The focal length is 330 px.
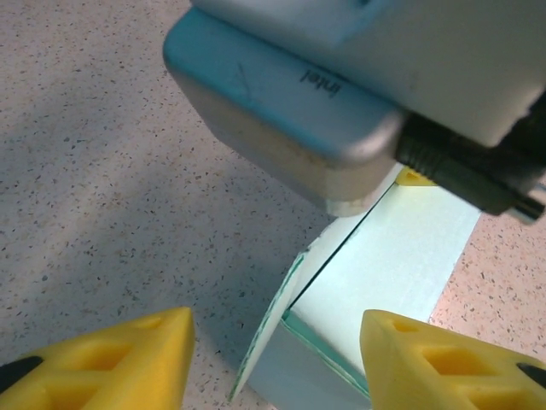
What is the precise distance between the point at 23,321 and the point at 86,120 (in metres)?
0.16

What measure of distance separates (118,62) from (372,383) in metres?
0.33

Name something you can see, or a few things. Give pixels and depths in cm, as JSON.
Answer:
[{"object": "box", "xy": [376, 265], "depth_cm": 12.3}]

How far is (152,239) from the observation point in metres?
0.23

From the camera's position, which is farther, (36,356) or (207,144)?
(207,144)

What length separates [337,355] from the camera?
10.4 centimetres

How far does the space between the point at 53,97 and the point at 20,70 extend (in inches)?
1.65

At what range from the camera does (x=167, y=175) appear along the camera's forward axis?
0.26m

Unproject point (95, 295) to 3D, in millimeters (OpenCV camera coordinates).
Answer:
(-112, 57, 207)

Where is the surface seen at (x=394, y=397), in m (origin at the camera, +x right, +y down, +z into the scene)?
(0.026, 0.041, 0.069)

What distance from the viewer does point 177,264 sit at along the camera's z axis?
22.7cm

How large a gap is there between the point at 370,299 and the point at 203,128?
0.22 m

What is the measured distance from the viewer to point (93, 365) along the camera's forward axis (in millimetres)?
70

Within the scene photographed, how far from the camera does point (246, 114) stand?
0.153ft

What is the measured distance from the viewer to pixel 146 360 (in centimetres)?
6.4

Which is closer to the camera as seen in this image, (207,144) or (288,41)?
(288,41)

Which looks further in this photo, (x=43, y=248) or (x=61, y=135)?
(x=61, y=135)

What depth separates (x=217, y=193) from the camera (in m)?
0.26
